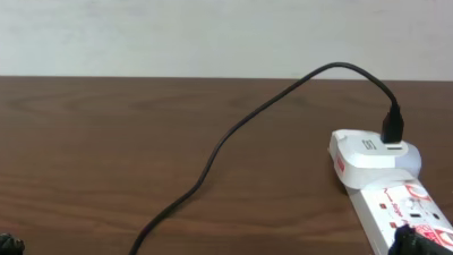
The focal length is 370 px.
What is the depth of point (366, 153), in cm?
32.4
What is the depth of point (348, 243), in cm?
31.3
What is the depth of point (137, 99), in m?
0.570
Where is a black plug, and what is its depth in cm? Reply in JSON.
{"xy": [393, 127], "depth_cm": 33.0}
